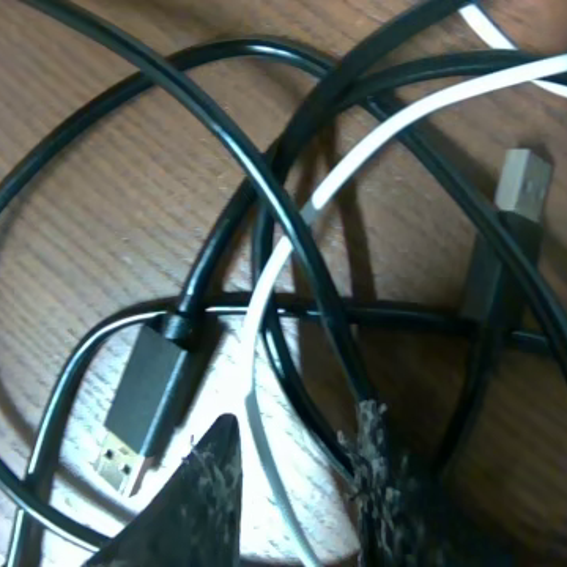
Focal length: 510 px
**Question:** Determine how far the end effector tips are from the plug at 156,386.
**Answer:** 1.4 inches.

